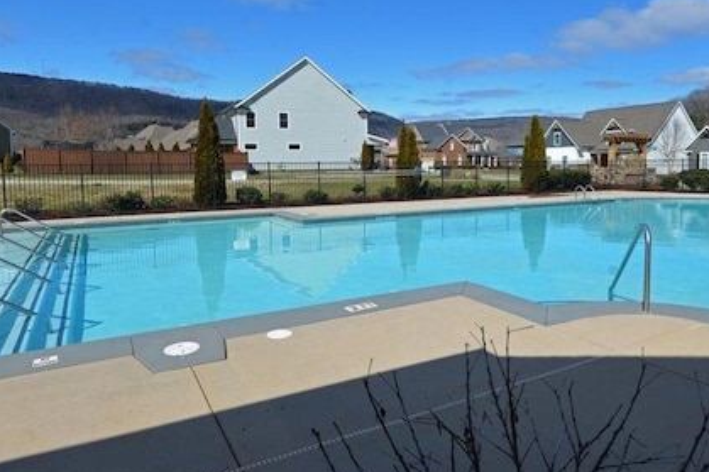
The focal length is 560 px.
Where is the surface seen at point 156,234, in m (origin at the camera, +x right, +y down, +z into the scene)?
(-4.70, -0.08, 13.71)

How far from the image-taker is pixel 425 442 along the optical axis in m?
3.13

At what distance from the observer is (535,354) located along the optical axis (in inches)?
174

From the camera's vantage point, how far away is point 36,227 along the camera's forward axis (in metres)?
12.6

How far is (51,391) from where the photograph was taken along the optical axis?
13.1ft

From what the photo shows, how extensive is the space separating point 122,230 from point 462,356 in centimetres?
1138

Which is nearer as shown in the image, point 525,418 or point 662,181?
point 525,418

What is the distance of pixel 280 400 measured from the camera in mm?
3707

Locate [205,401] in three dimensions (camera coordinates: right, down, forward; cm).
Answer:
(-94, 105, 373)

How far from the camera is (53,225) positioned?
13350mm

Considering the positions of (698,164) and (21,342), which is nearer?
(21,342)

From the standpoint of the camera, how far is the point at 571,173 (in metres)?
24.2

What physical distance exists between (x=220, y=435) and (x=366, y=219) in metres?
12.9

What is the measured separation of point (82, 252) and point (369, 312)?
314 inches

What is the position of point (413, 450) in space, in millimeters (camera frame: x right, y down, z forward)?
(329, 1153, 3102)

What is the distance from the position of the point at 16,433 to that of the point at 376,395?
210cm

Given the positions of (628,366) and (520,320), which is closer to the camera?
(628,366)

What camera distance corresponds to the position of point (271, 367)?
4.28 m

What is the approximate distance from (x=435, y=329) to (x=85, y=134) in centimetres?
7625

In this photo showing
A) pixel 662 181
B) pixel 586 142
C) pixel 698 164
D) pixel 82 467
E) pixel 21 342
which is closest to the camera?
pixel 82 467

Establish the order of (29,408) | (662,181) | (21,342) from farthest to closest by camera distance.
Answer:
1. (662,181)
2. (21,342)
3. (29,408)

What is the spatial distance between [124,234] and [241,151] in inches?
915

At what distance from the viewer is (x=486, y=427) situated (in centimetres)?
329
